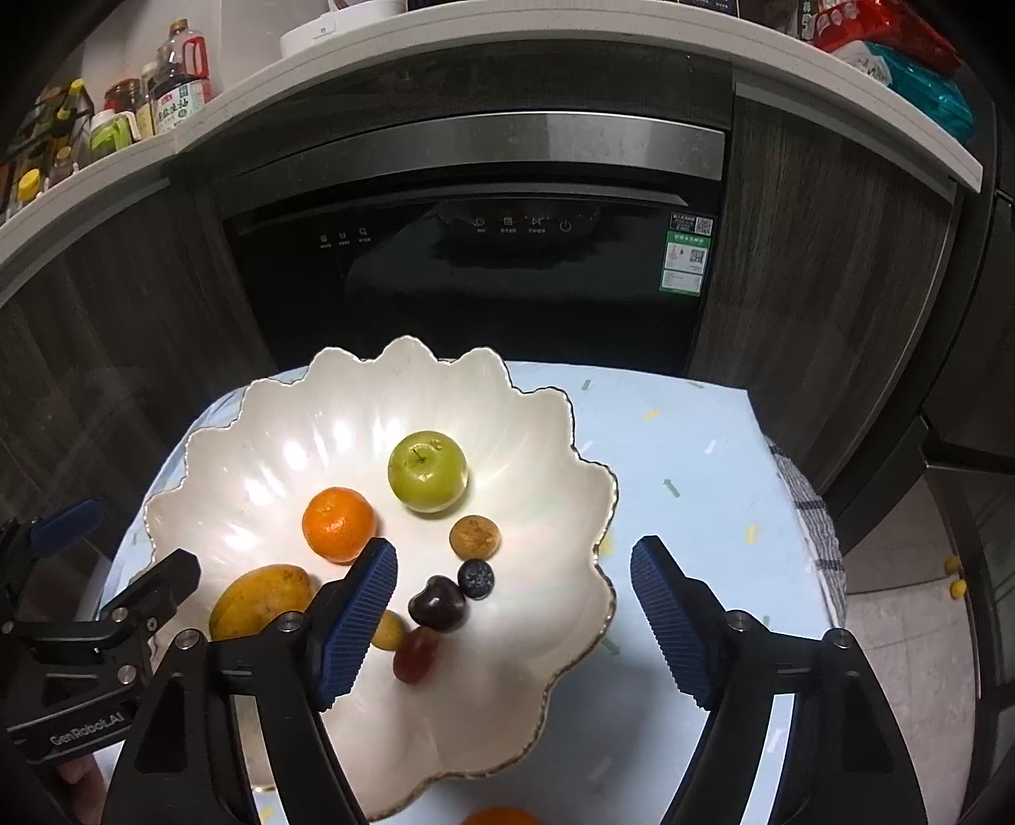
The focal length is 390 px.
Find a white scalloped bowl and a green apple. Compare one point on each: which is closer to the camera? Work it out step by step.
White scalloped bowl: at (322, 431), depth ≈ 26.4 cm
Green apple: at (428, 471), depth ≈ 21.3 cm
Comparison: 21.3 < 26.4
Answer: green apple
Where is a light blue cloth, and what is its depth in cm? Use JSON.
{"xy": [685, 448], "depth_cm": 26.9}
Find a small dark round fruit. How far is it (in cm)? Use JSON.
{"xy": [474, 574], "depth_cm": 19.5}
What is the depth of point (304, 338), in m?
0.486
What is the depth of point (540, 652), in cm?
15.3
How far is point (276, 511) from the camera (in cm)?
23.8
